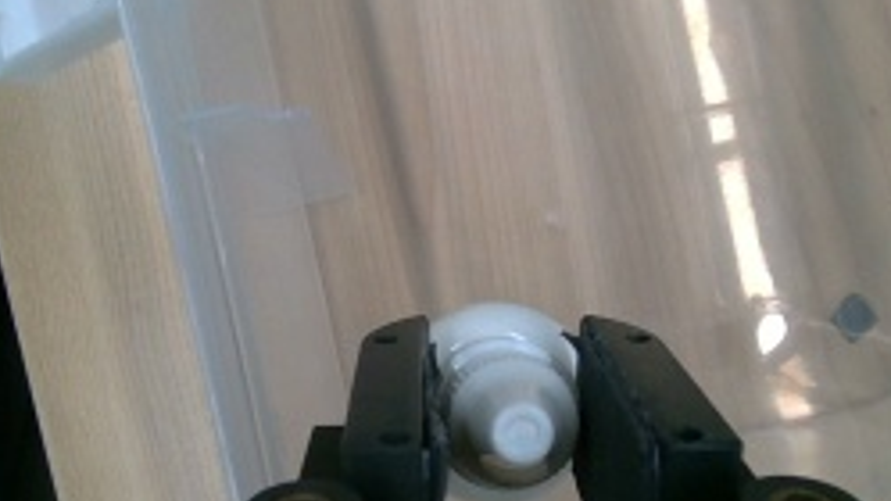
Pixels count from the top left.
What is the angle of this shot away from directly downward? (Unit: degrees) 4
